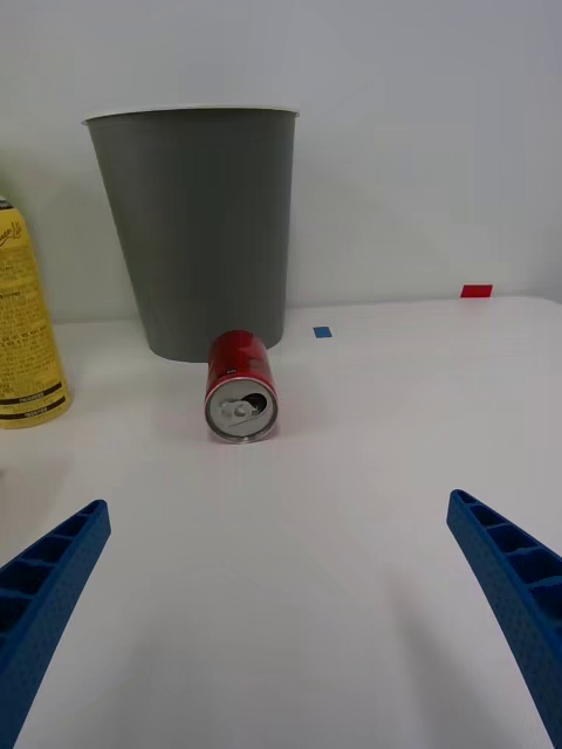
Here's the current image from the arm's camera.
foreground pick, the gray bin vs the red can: red can
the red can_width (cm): 4.6
